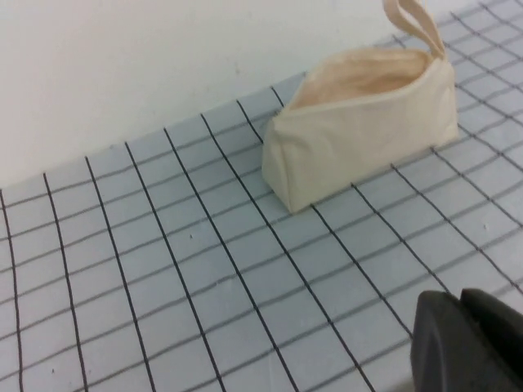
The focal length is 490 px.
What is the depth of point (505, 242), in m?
0.433
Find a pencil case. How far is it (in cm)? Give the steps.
Position in the image: (360, 130)
Edges: (264, 140), (446, 57)
Size in pixels = √((446 − 264)² + (140 − 57)²) = 200 px
Real size ≈ 18.6 cm
Depth = focal length × real size / size in pixels = 490 × 18.6 / 200 = 45.6 cm
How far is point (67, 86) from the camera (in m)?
0.531
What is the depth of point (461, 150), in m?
0.520
